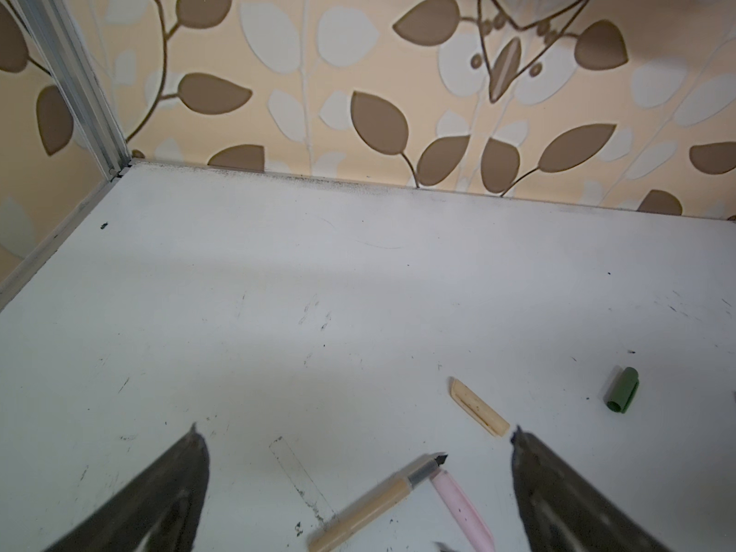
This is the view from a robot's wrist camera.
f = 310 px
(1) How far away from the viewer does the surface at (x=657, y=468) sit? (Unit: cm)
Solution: 28.3 centimetres
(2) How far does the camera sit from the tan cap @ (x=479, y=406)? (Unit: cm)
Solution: 28.6 centimetres
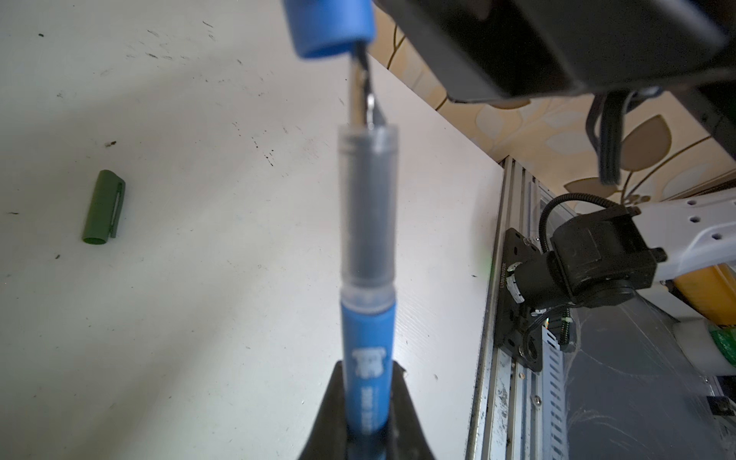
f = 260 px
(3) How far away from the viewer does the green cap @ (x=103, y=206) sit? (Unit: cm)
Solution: 19.6 centimetres
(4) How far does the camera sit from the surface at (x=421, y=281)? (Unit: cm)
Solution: 31.0 centimetres
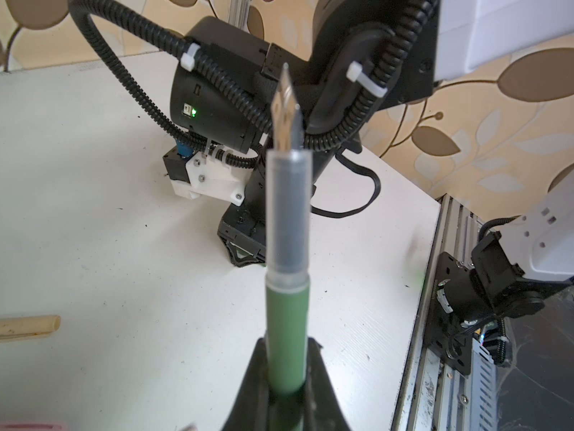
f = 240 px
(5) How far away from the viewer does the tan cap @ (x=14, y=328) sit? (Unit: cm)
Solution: 20.7 centimetres
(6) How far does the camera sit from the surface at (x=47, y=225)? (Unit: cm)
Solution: 26.9 centimetres
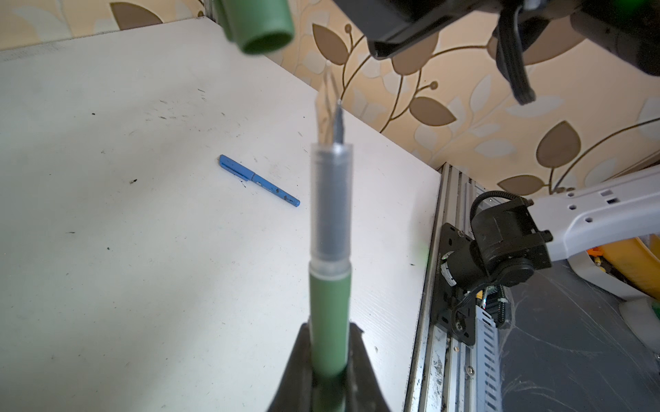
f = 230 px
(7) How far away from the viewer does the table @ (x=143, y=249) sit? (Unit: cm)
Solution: 25.8 centimetres
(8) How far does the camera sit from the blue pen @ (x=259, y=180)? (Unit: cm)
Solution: 35.4 centimetres
